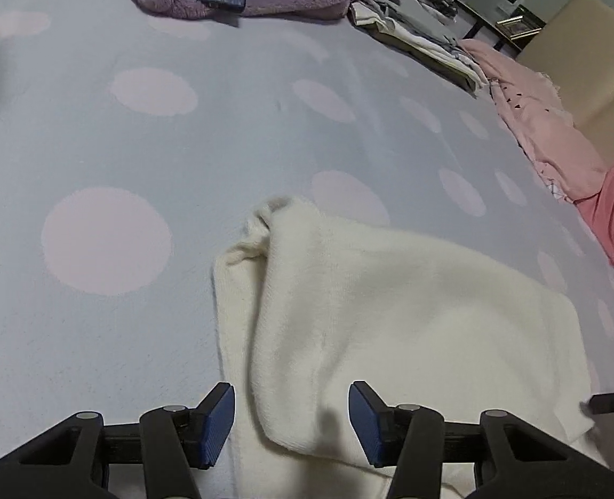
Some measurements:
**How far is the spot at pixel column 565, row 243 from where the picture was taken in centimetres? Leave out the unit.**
54.9

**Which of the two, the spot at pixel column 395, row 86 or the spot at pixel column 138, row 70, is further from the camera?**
spot at pixel column 395, row 86

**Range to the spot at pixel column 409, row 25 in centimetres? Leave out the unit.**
64.3

